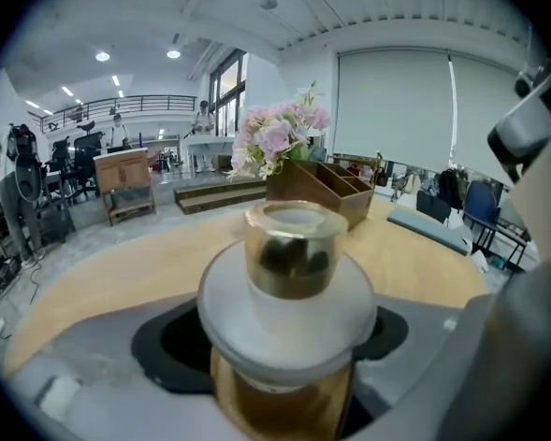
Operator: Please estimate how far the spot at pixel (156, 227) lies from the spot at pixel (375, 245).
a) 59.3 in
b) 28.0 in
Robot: a) 59.3 in
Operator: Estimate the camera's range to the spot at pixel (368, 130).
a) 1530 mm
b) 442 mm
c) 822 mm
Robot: a) 1530 mm
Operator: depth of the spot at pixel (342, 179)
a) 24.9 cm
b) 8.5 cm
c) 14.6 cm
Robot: a) 24.9 cm
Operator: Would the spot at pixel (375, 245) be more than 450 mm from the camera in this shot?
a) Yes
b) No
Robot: b) No
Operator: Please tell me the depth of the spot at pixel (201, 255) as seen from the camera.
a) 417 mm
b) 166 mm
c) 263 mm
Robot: b) 166 mm
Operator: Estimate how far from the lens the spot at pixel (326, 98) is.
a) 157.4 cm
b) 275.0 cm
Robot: a) 157.4 cm
